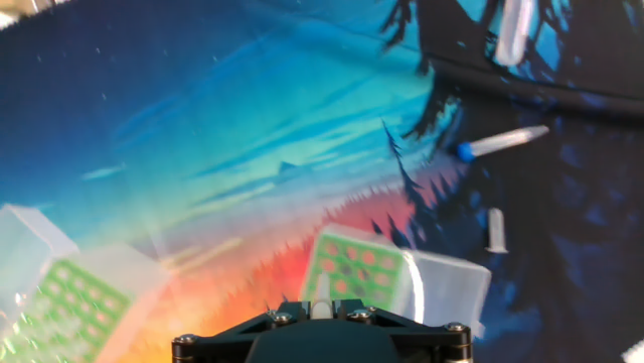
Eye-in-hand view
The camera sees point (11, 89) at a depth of 57.8cm.
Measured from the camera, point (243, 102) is 56.8cm away.
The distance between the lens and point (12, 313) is 57.3cm.
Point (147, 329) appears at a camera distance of 58.6cm.
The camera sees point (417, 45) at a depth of 55.6cm.
